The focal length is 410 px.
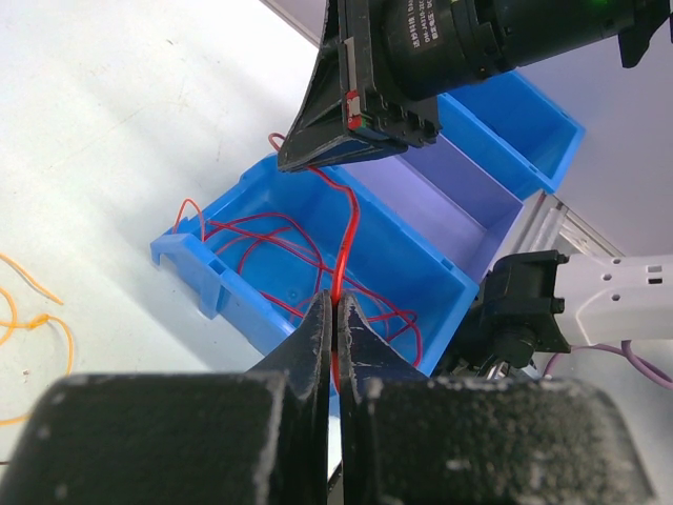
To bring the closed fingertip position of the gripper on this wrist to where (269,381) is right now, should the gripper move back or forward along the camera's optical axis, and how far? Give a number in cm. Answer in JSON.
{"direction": "back", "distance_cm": 11.4}

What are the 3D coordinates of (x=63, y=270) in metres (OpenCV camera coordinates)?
(-0.244, 0.013, 0.360)

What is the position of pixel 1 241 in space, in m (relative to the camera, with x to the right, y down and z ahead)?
(-0.293, -0.012, 0.353)

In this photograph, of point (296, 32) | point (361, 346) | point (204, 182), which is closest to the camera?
point (361, 346)

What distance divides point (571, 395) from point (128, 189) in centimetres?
45.1

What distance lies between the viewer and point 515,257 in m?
0.373

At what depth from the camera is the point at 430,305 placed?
0.396 metres

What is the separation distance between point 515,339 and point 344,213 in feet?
0.620

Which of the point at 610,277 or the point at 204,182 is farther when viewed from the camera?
the point at 204,182

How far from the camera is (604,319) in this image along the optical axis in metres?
0.309

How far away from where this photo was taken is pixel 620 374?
52.4cm

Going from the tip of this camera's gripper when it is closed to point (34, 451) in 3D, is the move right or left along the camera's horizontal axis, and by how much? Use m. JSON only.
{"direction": "left", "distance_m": 0.021}

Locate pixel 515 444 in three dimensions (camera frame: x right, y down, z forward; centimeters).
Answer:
(1.3, 1.4, 3.1)

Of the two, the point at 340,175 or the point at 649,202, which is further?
the point at 649,202

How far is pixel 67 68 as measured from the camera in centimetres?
44.7

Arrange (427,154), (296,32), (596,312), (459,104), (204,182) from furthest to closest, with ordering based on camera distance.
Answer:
(296,32), (427,154), (459,104), (204,182), (596,312)

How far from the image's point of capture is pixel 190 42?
1.722ft

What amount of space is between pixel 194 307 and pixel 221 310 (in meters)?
0.029

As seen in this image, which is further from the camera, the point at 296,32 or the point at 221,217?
the point at 296,32

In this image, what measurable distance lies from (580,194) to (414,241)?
386 mm

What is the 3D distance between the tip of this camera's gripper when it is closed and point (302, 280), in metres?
0.284

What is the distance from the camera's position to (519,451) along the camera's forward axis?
0.031m

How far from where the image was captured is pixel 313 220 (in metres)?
0.434

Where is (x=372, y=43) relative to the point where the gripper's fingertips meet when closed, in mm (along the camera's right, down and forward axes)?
(18, -125, 57)

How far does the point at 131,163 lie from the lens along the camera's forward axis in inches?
16.72

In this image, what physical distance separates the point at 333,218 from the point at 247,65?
27.5 cm

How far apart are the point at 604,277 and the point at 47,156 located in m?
0.511
